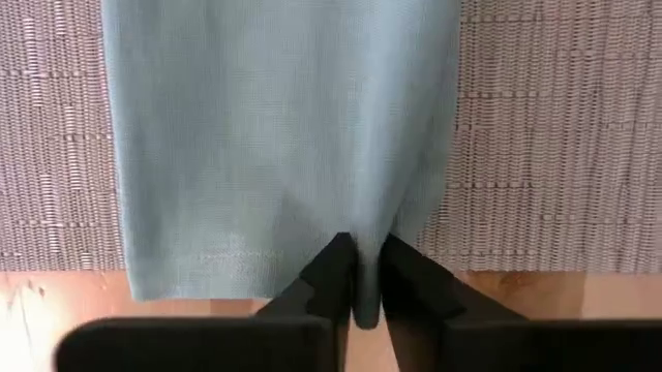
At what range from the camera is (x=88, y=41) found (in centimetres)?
11.4

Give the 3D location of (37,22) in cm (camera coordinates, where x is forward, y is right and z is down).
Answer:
(11.4, -10.2, -5.8)

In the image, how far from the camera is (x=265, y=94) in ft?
0.37

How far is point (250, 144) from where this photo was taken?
115mm

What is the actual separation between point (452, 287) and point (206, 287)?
90mm

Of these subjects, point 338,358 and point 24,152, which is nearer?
point 338,358

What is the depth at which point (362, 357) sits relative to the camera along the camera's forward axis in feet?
0.42

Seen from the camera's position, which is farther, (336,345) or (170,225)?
(170,225)

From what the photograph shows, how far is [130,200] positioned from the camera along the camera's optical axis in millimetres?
117

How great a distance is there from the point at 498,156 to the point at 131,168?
126 millimetres

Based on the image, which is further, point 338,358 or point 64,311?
point 64,311

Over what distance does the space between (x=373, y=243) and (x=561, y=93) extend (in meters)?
0.08

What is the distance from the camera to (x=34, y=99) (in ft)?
0.39

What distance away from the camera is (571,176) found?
11.3 centimetres

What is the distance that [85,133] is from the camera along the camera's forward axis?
0.12m

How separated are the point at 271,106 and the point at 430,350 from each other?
86 millimetres

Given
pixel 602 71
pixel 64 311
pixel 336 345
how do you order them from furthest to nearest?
1. pixel 64 311
2. pixel 602 71
3. pixel 336 345

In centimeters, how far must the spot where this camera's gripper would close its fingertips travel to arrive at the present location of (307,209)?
2.4

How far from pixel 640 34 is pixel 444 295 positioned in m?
0.11

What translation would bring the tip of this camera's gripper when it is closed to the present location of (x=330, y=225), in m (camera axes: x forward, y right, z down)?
(0.007, -0.011, -0.006)

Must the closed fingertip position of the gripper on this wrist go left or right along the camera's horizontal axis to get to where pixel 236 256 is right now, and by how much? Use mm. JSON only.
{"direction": "left", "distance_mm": 45}

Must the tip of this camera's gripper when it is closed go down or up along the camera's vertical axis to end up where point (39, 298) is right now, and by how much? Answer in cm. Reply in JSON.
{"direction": "down", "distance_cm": 2.3}

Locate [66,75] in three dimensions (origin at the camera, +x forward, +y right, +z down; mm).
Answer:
(116, -94, -40)

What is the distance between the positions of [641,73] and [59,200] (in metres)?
0.21

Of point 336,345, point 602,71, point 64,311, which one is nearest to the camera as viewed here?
point 336,345

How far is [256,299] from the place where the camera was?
0.410 feet

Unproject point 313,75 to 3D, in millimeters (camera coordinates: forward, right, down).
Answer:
(111, -7, -38)
